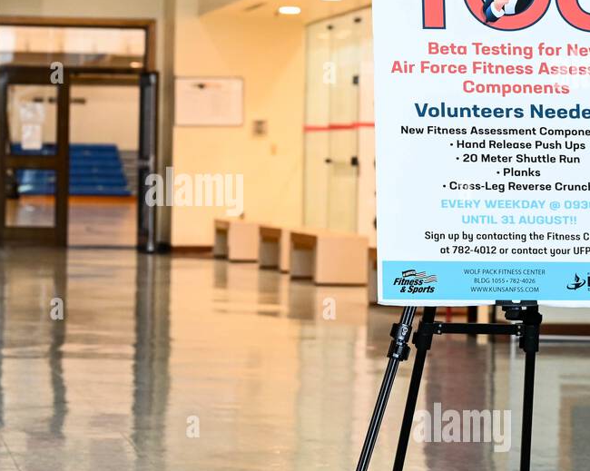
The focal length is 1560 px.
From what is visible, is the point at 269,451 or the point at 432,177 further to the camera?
the point at 269,451

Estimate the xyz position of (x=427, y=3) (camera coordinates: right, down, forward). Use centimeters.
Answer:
(31, -54, 362)

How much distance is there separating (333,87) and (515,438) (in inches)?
437

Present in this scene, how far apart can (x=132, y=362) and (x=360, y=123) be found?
8.04m

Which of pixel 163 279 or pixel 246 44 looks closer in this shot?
pixel 163 279

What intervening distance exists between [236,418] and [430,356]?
2468 millimetres

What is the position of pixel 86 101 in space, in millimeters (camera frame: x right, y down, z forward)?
(-4380, -2829, 32659)

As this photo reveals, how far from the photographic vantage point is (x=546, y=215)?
3652mm

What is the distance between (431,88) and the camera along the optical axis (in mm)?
3598

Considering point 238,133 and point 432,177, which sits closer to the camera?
point 432,177

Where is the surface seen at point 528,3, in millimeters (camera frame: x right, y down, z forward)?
(543, -541, 3675)

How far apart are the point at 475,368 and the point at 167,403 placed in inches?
78.6

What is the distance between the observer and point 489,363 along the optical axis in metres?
8.29

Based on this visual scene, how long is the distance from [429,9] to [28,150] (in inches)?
603

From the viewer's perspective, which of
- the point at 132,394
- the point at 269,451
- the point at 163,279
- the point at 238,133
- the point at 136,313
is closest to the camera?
the point at 269,451

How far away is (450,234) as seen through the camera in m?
3.60

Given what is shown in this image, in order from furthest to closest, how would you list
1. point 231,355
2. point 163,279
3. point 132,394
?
point 163,279
point 231,355
point 132,394

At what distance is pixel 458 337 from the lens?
31.8ft

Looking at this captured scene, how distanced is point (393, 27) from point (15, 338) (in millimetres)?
5824

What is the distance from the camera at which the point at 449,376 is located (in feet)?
25.4

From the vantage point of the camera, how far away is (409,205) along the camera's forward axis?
141 inches

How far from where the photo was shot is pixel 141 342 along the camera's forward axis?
9.02 metres

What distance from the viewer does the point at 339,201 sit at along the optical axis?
54.3 feet
